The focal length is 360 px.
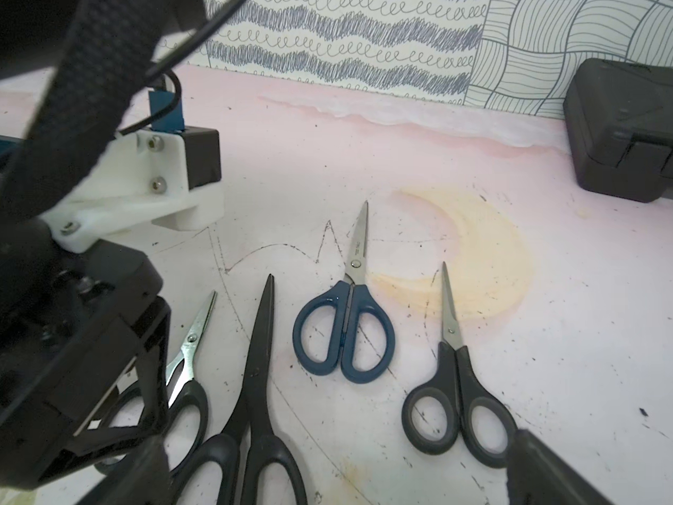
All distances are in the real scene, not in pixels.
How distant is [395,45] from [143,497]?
1.753 feet

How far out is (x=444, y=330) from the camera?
24.5 cm

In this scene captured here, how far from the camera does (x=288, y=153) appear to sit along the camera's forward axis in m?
0.398

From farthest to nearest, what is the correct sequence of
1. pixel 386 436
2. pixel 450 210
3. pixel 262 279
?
pixel 450 210 > pixel 262 279 > pixel 386 436

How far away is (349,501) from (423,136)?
1.189 feet

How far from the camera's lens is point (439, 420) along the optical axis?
0.212 meters

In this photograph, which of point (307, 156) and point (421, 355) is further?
point (307, 156)

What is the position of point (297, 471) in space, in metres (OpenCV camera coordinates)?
(-0.021, 0.106, 0.187)

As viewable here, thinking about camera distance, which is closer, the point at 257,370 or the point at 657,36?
the point at 257,370

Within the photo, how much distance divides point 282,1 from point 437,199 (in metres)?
0.357

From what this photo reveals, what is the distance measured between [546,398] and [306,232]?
20.8cm

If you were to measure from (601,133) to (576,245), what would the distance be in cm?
10.6

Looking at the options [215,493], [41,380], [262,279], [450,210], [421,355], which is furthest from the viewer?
[450,210]

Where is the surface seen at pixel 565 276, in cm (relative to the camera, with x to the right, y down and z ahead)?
(18.3, 1.7, 28.7)

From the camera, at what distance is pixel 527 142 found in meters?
0.423

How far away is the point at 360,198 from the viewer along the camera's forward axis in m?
0.349

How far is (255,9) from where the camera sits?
51.0 cm

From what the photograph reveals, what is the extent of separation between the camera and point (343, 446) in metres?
0.201

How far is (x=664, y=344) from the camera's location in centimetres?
24.8

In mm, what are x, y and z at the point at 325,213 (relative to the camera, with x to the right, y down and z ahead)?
(-10, -34, 333)

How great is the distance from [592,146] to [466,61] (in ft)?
0.704

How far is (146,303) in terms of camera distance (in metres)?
0.127

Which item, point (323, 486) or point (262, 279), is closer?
point (323, 486)
